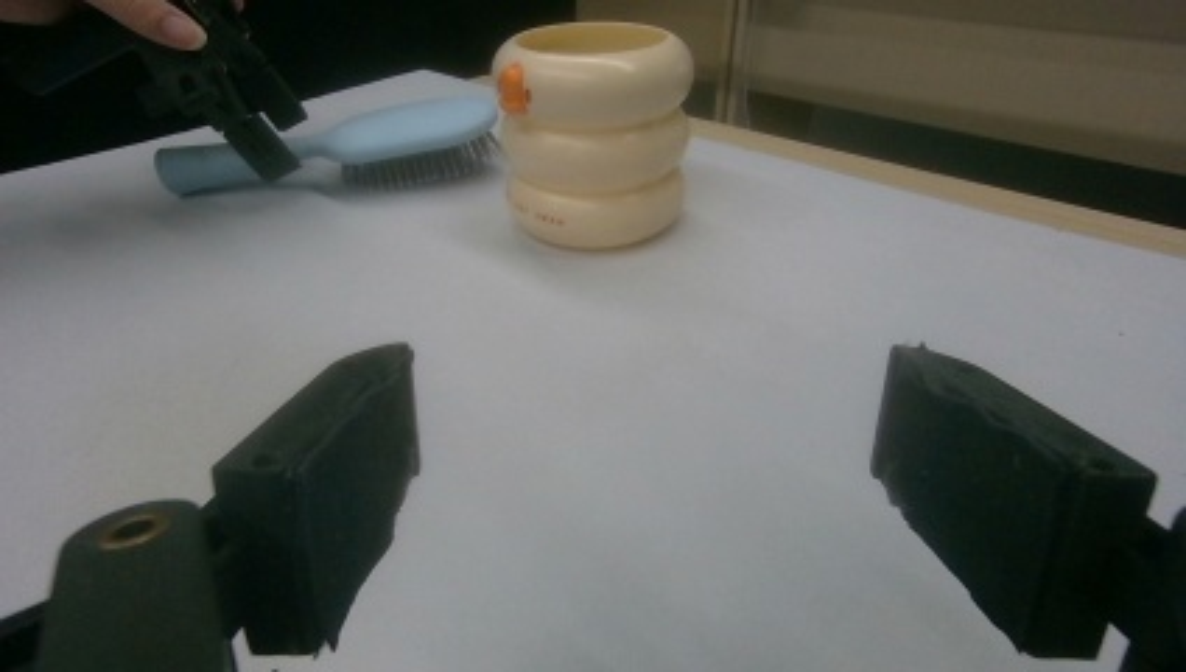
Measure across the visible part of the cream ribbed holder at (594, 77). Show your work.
True size ≈ 9.6 cm
Edges: (502, 135), (686, 135)
Size in pixels = 686 − 502 = 184 px
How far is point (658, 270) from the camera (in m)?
0.318
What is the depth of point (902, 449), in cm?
8.7
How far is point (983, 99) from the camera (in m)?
1.406
